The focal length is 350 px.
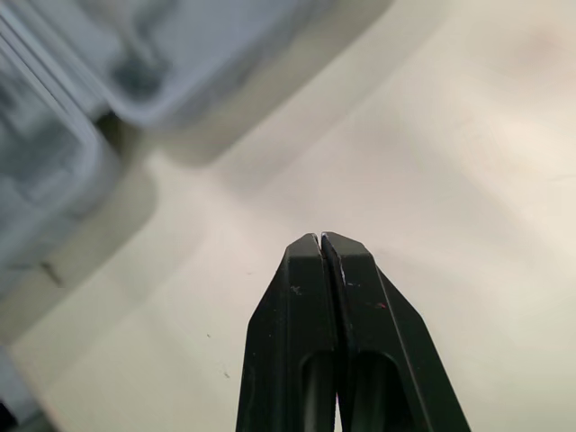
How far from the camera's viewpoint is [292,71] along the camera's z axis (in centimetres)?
13.1

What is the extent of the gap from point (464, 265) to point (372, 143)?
5.2 cm

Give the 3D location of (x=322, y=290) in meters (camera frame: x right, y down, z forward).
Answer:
(0.006, 0.014, 0.068)

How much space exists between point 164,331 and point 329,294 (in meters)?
0.074

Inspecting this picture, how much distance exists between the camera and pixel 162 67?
0.414 ft

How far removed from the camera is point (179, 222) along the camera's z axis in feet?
0.414

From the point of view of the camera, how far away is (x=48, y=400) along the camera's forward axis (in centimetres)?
11.9

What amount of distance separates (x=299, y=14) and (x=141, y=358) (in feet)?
0.427

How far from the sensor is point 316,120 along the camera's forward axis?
129 millimetres

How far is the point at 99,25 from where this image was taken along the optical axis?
129 millimetres

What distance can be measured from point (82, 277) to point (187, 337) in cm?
4.4

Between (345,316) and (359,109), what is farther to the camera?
(359,109)

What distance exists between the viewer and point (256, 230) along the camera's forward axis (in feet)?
0.407

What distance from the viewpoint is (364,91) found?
130mm

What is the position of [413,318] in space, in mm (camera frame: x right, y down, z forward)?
(23, 19, 66)

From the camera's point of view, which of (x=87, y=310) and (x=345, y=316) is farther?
(x=87, y=310)

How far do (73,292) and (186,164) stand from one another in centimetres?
6.0

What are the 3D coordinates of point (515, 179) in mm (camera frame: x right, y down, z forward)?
(77, -12, 119)

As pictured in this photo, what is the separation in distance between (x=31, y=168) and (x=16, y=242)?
29 millimetres

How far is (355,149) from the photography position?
0.126m

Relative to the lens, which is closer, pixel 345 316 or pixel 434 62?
pixel 345 316
